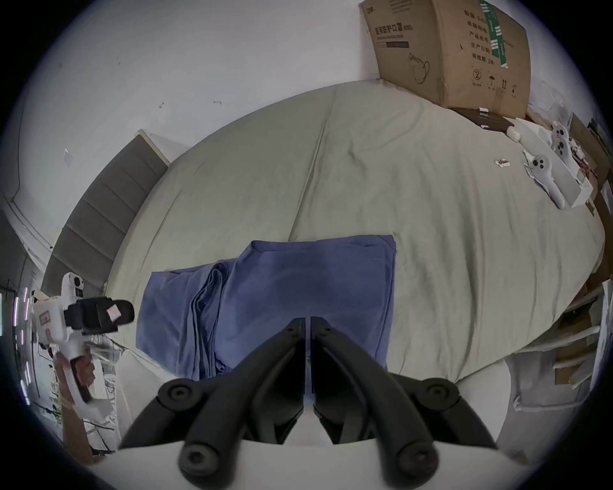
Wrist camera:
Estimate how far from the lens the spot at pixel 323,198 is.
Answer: 269 millimeters
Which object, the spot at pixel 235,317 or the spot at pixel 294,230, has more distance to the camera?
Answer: the spot at pixel 294,230
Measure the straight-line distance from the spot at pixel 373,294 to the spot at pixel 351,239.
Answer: 71 millimeters
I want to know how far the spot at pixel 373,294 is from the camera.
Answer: 170 millimeters
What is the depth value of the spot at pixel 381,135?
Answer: 320 millimeters
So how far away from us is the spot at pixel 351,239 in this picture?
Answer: 211 millimeters
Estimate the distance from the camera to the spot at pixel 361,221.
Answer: 227 millimeters
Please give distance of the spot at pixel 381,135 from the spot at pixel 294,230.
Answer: 284 millimeters
